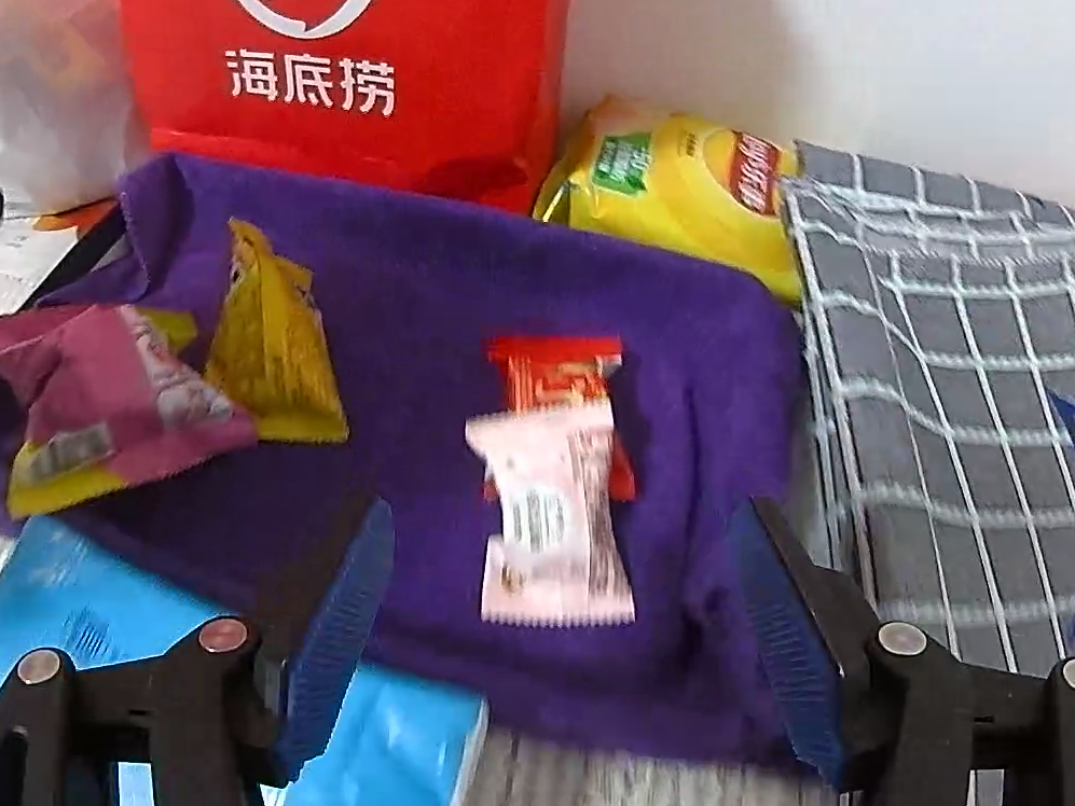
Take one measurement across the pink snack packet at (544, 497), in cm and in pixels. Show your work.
True size ≈ 7.6 cm
Opposite edges: (535, 409), (559, 625)
Size in pixels = sqrt((559 - 535)^2 + (625 - 409)^2) = 217 px
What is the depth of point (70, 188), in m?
0.316
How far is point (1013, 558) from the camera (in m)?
0.216
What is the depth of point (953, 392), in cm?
27.0
